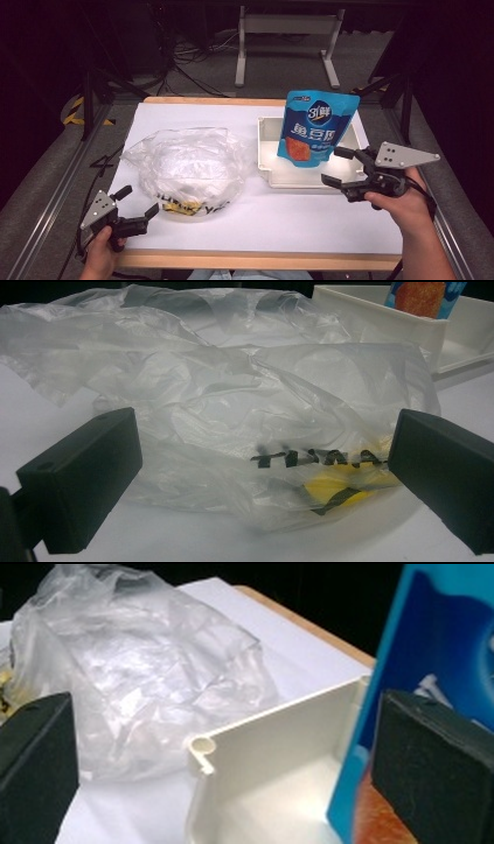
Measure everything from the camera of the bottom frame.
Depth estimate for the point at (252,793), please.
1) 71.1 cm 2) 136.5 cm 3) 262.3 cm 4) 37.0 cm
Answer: 4
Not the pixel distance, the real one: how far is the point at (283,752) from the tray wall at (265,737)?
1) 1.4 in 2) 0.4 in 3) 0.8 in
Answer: 1
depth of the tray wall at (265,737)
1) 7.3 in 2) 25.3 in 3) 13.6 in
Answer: 3
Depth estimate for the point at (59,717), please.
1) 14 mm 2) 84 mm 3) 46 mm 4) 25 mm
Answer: 2
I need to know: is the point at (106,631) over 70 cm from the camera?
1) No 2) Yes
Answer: 1
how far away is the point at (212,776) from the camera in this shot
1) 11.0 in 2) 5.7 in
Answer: 1
